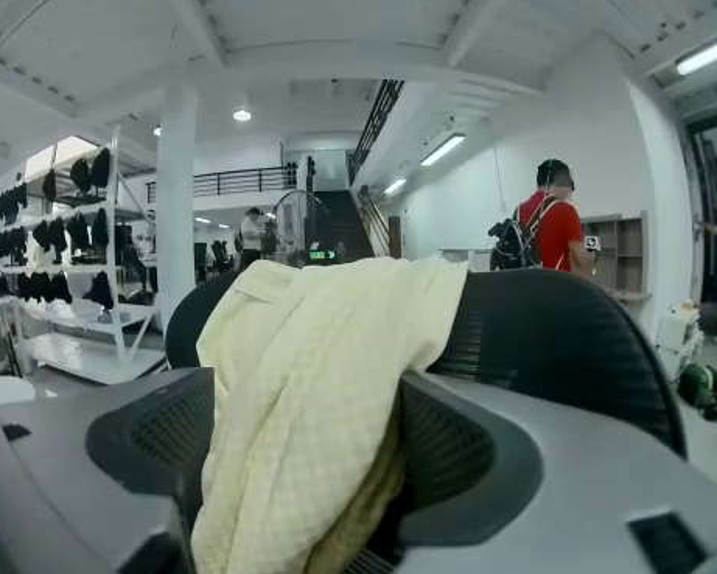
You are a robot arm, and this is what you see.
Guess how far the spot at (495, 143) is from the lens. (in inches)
104.3 inches
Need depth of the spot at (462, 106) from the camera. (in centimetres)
243.4 centimetres
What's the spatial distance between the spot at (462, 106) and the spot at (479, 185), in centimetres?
113.2 centimetres
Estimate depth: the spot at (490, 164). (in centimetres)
284.3 centimetres
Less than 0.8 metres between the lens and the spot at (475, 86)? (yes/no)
no
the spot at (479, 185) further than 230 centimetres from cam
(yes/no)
yes
